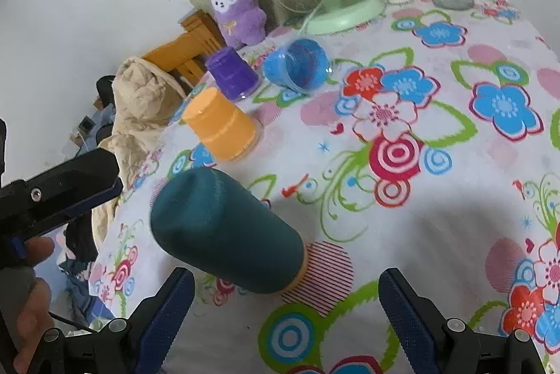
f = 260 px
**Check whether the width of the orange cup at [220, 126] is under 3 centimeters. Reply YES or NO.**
NO

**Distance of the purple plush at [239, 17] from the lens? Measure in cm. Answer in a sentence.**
The range from the camera to the purple plush at [239, 17] is 48.2 centimeters.

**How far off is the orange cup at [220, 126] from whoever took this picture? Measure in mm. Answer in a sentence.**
From the lens, the orange cup at [220, 126] is about 276 millimeters away.

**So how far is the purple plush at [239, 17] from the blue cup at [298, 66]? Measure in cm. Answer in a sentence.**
In the real scene, the purple plush at [239, 17] and the blue cup at [298, 66] are separated by 30.5 centimeters, point to point.

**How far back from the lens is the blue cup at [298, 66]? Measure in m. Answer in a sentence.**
Measured from the camera, the blue cup at [298, 66] is 0.329 meters away.

